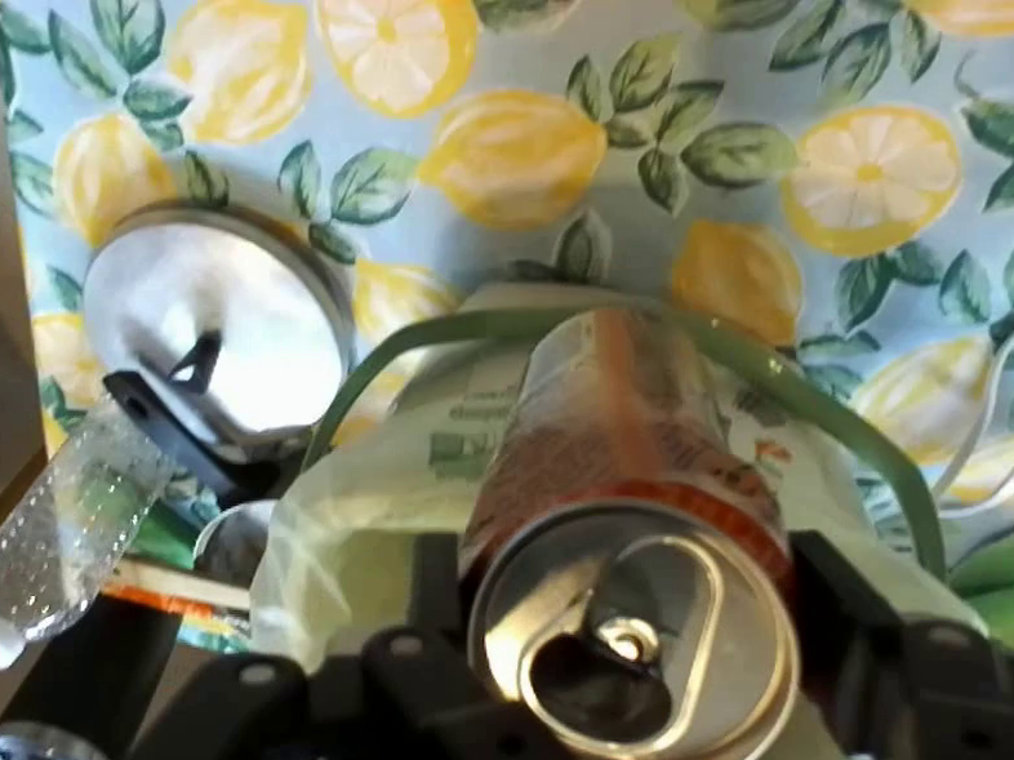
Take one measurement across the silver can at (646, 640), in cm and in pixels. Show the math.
Physical span ≈ 5.1 cm
Edge pixels: (519, 533), (769, 745)
Apparent span = √((769 - 519)² + (745 - 533)²) = 328 px
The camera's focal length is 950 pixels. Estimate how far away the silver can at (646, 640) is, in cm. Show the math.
Depth = focal length × physical span / apparent span = 950 × 5.1 / 328 = 14.8 cm
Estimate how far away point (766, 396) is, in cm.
41.2
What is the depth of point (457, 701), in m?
0.109
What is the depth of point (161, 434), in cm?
55.9
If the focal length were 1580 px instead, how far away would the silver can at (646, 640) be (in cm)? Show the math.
Depth = focal length × physical span / apparent span = 1580 × 5.1 / 328 = 24.6 cm
